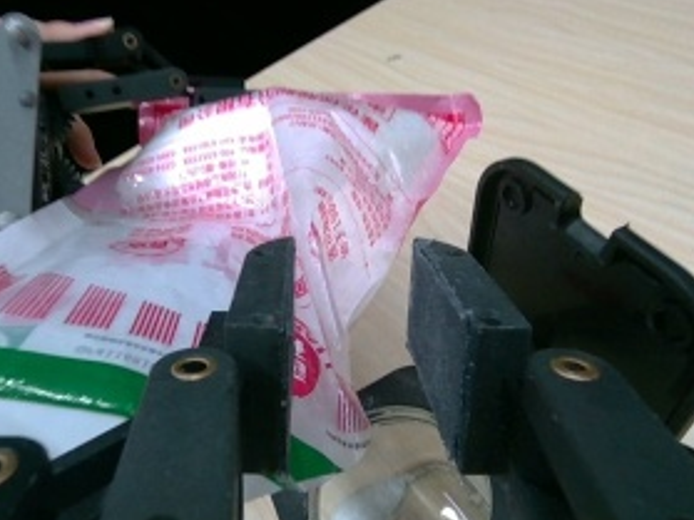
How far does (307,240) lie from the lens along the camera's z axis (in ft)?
0.526

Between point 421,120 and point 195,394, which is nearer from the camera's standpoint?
point 195,394

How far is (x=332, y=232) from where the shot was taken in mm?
167

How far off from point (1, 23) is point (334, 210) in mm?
103

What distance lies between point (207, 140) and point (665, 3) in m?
0.449

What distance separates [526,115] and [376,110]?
0.793 ft

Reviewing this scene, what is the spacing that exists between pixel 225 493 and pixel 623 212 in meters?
0.327

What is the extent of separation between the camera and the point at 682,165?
0.339m

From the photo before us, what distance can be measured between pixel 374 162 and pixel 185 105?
0.077 metres

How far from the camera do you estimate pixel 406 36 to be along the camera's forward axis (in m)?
0.528

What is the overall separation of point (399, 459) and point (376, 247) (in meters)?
0.127

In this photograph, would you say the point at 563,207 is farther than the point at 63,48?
No

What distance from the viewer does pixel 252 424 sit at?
7.5cm

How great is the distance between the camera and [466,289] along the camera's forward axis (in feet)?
0.285

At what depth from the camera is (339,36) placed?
565 mm

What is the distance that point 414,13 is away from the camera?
556mm

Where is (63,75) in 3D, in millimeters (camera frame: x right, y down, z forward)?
(-105, -68, 191)

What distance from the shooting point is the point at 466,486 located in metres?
0.241

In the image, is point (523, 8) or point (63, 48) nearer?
point (63, 48)

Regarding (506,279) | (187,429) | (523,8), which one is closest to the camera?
(187,429)

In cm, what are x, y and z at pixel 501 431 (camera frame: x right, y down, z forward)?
(2.2, 2.5, 8.0)

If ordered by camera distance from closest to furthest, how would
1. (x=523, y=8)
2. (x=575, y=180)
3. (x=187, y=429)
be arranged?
(x=187, y=429), (x=575, y=180), (x=523, y=8)

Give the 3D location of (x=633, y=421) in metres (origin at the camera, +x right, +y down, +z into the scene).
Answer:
(0.032, 0.018, 0.063)
